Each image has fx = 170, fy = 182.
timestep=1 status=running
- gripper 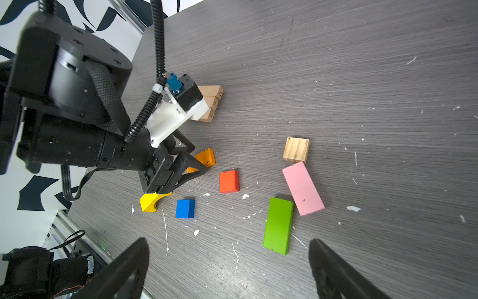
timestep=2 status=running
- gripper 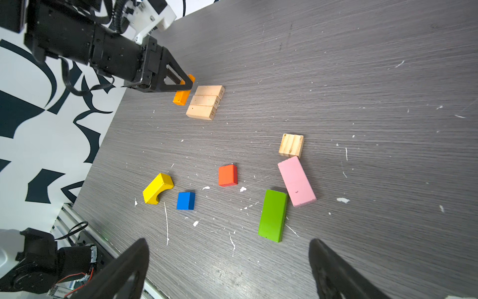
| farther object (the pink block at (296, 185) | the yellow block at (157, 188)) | the yellow block |
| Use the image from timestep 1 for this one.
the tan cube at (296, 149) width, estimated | 3.0cm |
